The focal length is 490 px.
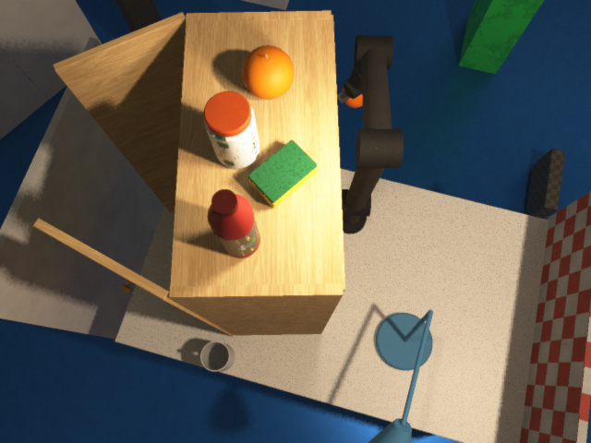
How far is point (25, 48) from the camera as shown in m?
2.207

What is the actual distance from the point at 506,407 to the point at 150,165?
1.165 meters

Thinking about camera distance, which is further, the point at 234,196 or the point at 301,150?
the point at 301,150

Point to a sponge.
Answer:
(283, 173)

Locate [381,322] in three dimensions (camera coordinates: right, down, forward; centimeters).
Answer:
(25.1, 29.3, 143.5)

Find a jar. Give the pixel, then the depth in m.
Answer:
[232, 129], 0.655 m

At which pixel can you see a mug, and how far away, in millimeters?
(216,356), 1420 millimeters

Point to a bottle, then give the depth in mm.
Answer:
(234, 223), 595 mm

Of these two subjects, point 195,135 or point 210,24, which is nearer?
point 195,135

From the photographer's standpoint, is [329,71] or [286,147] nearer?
[286,147]

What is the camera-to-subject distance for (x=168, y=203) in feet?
4.875

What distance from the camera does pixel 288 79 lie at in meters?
0.755

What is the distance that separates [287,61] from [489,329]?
105.8 centimetres

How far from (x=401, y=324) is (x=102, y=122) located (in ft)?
3.141

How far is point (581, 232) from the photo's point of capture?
1313mm

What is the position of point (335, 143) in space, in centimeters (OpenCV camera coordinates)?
(6.3, -12.3, 77.9)

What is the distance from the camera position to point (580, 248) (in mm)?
1295

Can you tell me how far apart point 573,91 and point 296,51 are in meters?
2.224

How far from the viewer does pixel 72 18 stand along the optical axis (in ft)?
7.512

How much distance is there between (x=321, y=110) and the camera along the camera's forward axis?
796mm

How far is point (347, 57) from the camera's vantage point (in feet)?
8.460
